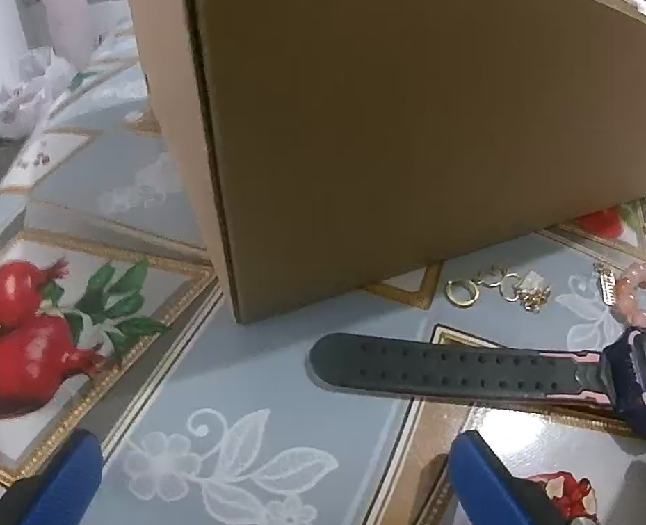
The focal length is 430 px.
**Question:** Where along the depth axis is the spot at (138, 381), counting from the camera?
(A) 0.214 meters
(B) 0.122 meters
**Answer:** B

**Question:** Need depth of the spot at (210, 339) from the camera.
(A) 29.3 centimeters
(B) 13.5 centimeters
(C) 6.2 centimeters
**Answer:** B

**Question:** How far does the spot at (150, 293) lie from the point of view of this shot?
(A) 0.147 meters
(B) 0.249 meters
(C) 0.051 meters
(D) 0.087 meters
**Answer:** A

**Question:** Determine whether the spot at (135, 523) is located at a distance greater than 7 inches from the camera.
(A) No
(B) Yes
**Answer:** A

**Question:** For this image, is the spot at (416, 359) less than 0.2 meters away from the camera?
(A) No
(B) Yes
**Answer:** B

